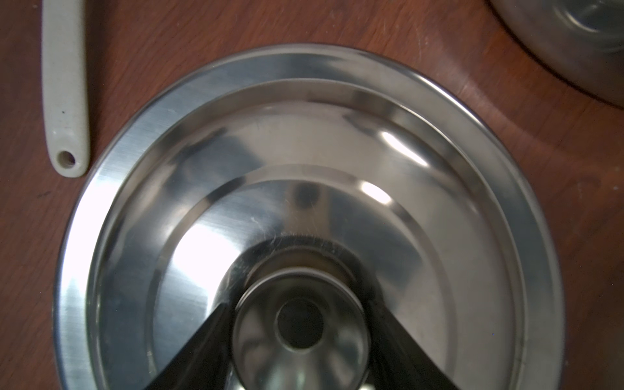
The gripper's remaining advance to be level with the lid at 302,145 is 4 centimetres.
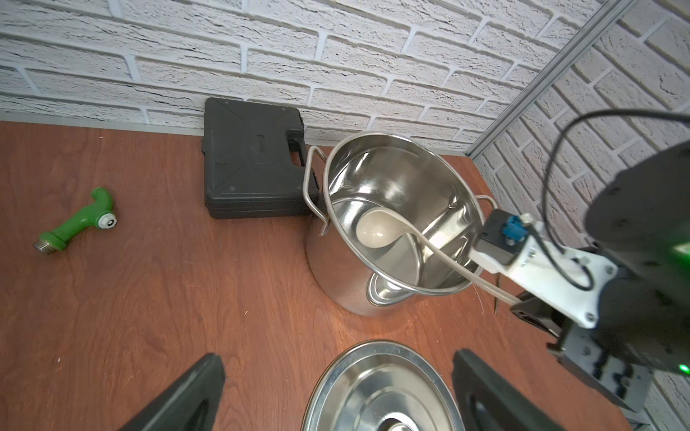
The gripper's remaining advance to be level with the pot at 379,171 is 38 centimetres.
